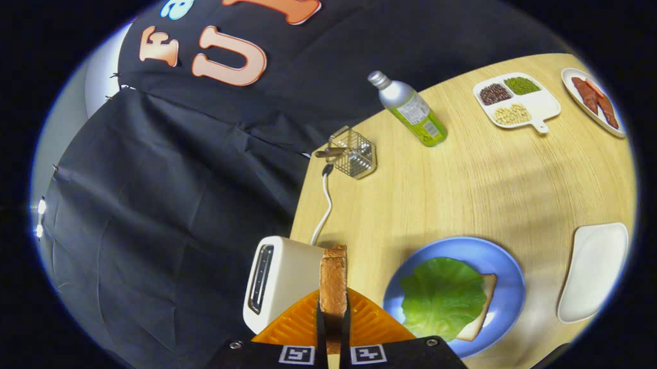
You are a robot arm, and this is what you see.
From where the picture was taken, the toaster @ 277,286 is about 29.3cm away.
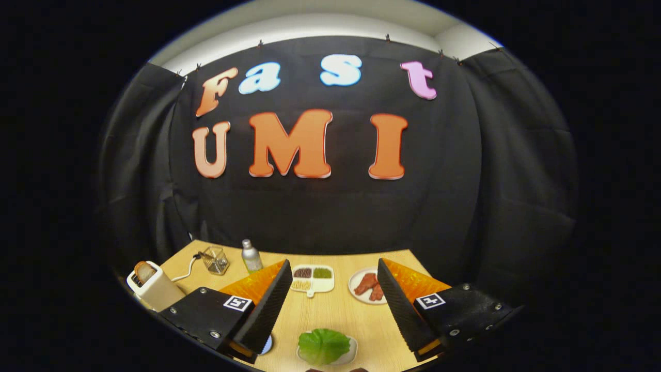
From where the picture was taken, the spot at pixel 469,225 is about 71.7cm away.
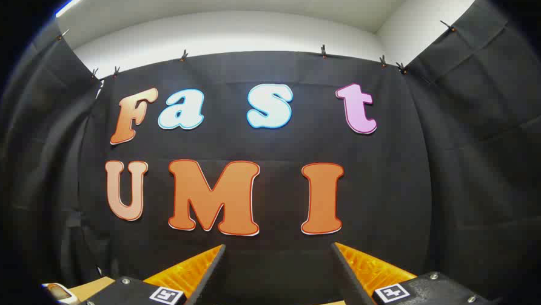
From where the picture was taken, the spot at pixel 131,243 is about 67.1cm away.
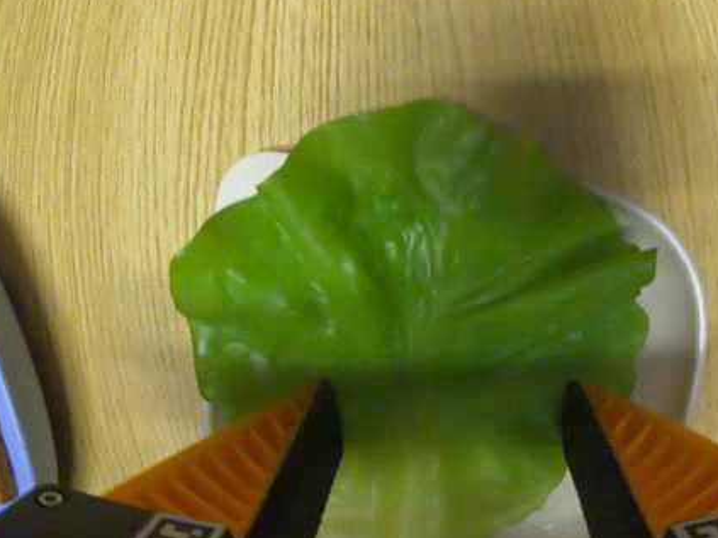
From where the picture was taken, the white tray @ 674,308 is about 14.3cm away.
